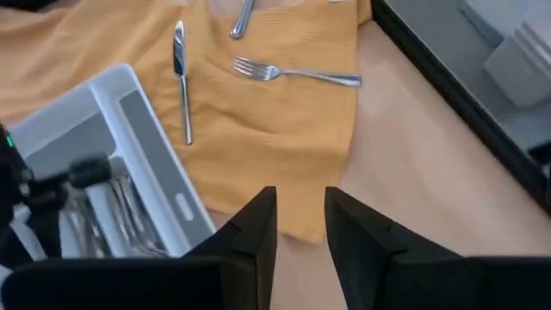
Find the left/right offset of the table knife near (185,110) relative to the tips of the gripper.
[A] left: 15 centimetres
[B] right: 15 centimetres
[A]
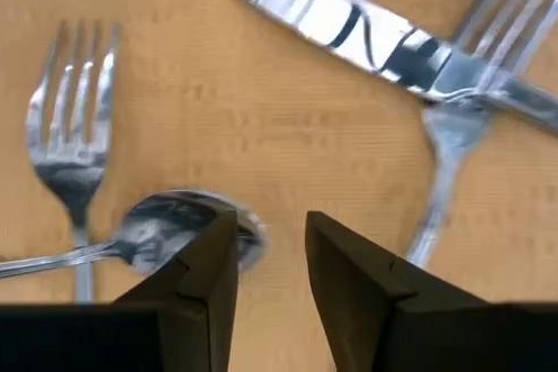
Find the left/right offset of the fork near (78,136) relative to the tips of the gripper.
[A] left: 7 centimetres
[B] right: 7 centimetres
[A]
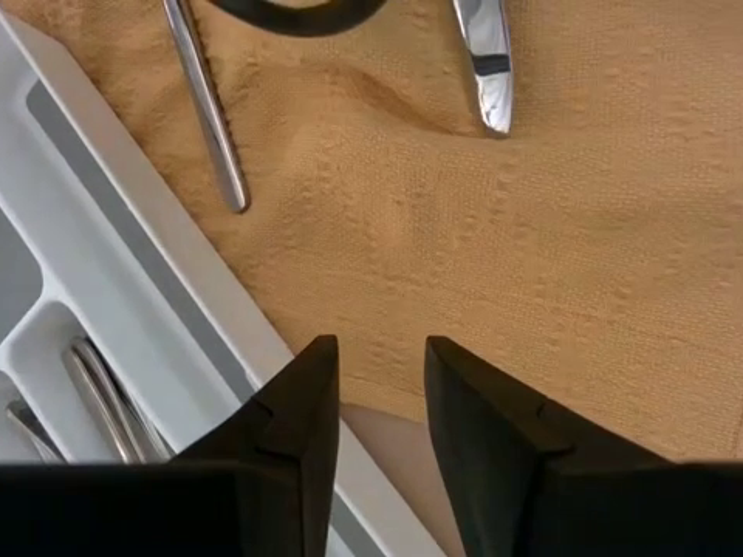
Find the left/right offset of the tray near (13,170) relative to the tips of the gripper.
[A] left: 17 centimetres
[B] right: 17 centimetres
[A]
